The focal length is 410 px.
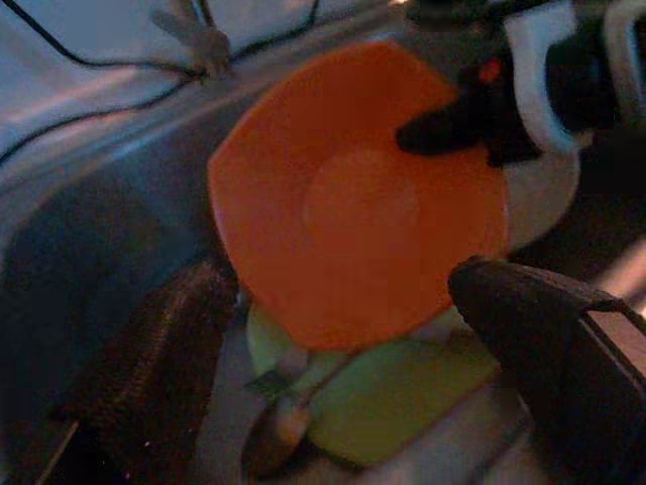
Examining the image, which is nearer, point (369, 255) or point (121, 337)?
point (121, 337)

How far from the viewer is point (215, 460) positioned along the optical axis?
0.301m

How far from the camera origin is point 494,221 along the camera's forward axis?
10.04 inches

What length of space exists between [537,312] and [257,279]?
241 millimetres

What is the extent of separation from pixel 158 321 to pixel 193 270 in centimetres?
2.0

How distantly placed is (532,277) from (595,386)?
0.022 metres

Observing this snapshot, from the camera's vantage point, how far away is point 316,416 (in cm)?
30.3

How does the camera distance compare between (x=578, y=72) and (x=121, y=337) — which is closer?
(x=121, y=337)

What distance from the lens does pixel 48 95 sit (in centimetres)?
39.4

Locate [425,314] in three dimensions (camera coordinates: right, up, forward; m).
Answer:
(0.060, -0.043, 0.248)

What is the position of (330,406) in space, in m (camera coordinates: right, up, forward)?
(0.003, -0.123, 0.306)

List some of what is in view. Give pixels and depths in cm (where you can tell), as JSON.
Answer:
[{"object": "green plate", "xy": [403, 389]}, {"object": "spoon", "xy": [278, 429], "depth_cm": 30.5}, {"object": "held plate", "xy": [357, 203], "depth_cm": 30.9}]

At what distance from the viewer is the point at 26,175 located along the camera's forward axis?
0.351 metres

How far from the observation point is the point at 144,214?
0.382 metres

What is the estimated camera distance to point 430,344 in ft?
1.015

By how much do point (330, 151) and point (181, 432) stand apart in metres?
0.268

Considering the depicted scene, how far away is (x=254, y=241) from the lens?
11.47 inches
